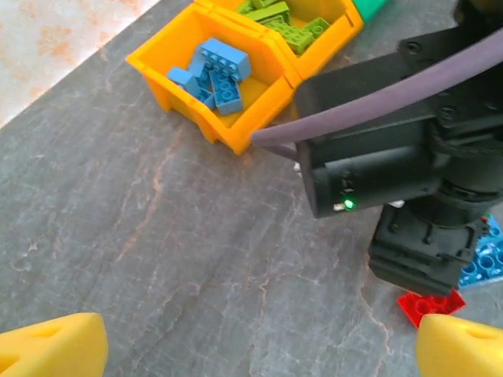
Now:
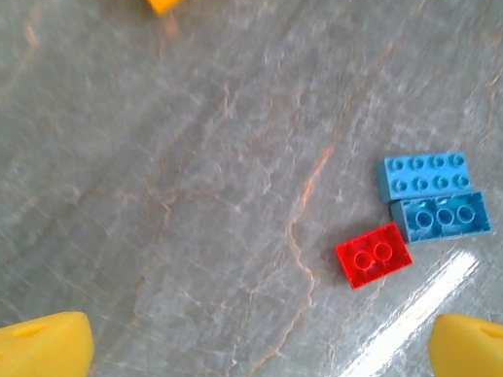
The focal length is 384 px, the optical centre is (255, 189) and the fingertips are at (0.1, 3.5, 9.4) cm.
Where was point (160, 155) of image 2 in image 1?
[252, 251]
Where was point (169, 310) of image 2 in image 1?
[276, 369]
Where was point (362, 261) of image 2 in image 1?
[423, 308]
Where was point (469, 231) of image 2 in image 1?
out of view
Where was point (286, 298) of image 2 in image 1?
[368, 349]
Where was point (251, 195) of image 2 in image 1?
[325, 270]
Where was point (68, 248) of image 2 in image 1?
[196, 328]
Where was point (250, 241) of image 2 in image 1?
[330, 306]
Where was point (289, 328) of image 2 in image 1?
[375, 375]
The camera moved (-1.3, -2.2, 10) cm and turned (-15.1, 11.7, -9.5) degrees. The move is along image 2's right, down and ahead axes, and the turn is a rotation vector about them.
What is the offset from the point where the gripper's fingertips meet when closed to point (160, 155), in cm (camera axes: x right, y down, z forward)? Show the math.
Match in image 1: (252, 251)
Lens distortion: small, but the shift is too small to rely on once the turn is undone
Estimated depth ~ 29.5 cm
Right of the camera = (x - centre x) * depth / focal length = (160 - 255) * 29.5 / 384 = -7.3 cm
Down from the camera = (y - centre y) * depth / focal length = (155 - 189) * 29.5 / 384 = -2.6 cm
Offset = (right, down, depth) - fingertips = (-7.3, -2.6, 29.5) - (0.1, 3.5, 9.4) = (-7.4, -6.1, 20.1) cm
Between the fingers? no
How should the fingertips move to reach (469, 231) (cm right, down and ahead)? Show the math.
Match in image 1: out of view, so can't triangulate
Estimated depth ~ 28.0 cm
Right of the camera ~ 15.8 cm
Down from the camera ~ 3.1 cm
Offset = (right, down, depth) - fingertips = (15.8, 3.1, 28.0) - (0.1, 3.5, 9.4) = (15.7, -0.4, 18.6) cm
Between the fingers? no
